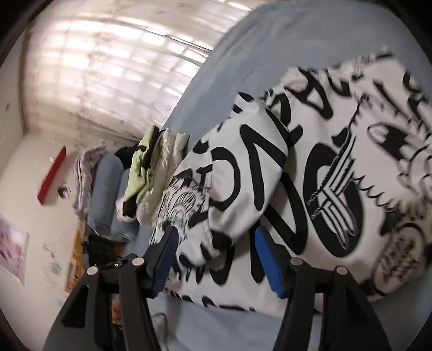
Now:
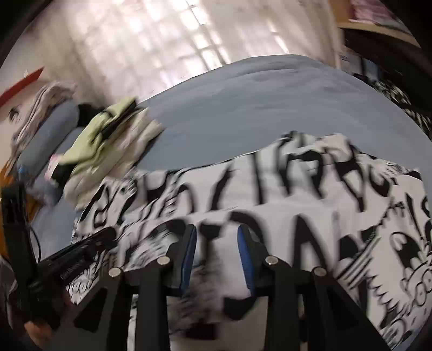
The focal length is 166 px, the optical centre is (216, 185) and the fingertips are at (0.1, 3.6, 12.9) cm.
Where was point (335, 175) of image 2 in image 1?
[299, 104]
